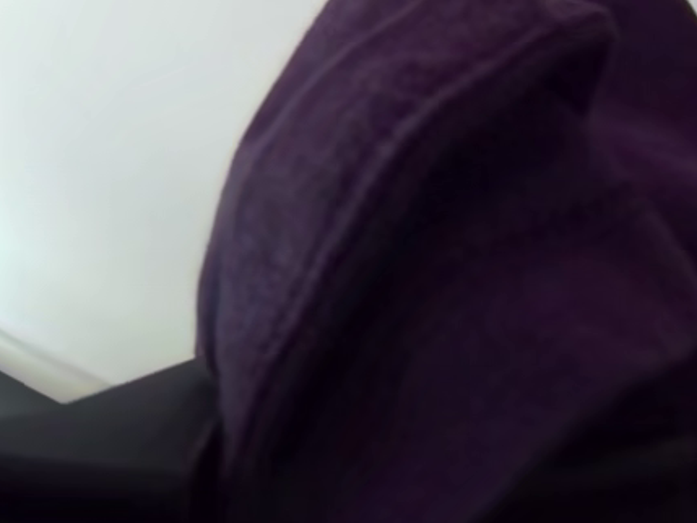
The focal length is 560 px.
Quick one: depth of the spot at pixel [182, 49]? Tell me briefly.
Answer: About 36.9 centimetres.
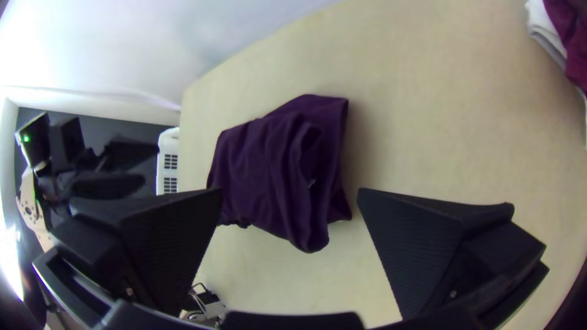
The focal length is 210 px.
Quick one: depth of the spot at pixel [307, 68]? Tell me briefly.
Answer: About 30.2 centimetres.
